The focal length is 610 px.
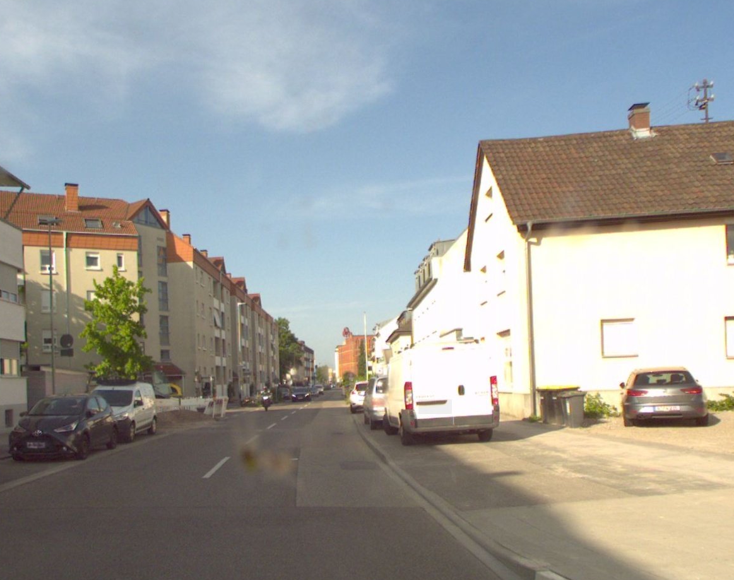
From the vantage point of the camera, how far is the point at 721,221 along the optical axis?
2082cm

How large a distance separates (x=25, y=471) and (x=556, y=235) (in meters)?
16.6

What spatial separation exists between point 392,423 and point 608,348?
801 cm

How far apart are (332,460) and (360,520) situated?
18.4ft

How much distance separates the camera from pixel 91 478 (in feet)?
31.3

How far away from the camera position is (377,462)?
11979mm

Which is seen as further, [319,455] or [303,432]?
[303,432]

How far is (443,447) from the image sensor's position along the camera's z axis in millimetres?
13170

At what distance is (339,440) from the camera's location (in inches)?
654

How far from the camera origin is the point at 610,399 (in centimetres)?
1998

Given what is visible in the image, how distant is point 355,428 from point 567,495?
13.6m

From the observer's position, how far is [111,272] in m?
43.0

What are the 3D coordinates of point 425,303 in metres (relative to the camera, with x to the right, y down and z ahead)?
(3.75, 1.14, 44.98)

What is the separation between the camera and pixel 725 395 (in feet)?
65.7

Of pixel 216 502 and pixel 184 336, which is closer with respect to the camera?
pixel 216 502

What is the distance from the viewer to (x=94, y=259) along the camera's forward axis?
4269 centimetres

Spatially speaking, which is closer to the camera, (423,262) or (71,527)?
(71,527)

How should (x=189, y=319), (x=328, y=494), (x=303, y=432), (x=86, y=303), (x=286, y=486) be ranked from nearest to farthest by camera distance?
(x=328, y=494)
(x=286, y=486)
(x=303, y=432)
(x=86, y=303)
(x=189, y=319)

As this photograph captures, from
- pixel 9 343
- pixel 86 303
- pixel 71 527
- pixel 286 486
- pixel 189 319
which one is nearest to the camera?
pixel 71 527

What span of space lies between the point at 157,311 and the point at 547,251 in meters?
35.4

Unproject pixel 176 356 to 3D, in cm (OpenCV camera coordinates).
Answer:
(-1586, 532, 4847)

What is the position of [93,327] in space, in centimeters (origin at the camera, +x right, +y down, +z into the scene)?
(-1756, 223, 3698)

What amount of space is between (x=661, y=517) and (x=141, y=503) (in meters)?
5.90
